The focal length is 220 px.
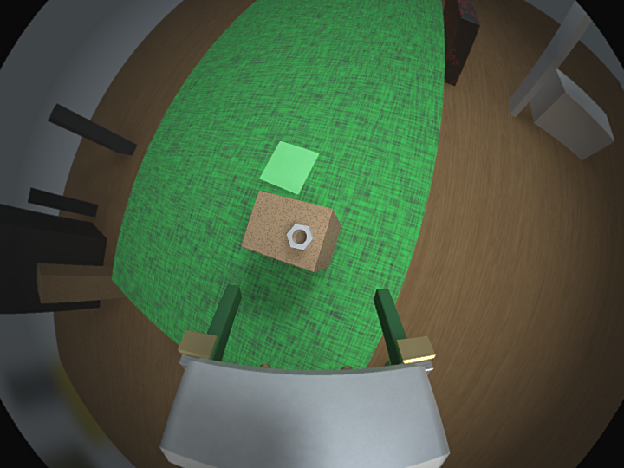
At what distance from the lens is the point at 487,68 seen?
2.698ft

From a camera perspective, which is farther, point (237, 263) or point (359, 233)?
point (237, 263)

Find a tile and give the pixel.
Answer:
(289, 167)

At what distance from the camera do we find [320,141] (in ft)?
0.975

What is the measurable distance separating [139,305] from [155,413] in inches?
71.37

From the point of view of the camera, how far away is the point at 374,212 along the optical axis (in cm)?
27.0

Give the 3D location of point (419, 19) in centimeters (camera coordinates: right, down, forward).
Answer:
(24.9, -49.9, 28.8)

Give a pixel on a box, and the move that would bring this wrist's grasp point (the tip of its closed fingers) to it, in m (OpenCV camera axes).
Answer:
(280, 220), offset (-0.025, -0.053, 0.048)

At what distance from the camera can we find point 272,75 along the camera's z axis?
1.099ft

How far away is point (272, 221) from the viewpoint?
0.194 m

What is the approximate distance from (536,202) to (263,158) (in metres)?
1.325

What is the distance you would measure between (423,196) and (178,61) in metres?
2.542

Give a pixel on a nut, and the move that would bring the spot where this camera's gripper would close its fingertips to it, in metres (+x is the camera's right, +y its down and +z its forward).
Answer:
(294, 234), offset (-0.012, -0.041, 0.037)

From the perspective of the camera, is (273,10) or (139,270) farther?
(273,10)

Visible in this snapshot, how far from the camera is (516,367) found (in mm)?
634

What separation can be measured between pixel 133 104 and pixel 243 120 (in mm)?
2527

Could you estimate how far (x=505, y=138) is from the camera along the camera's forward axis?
0.781 meters

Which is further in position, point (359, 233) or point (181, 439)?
point (359, 233)

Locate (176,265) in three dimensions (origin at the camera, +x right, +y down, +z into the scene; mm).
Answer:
(-236, 55, 329)

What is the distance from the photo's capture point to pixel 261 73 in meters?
0.342
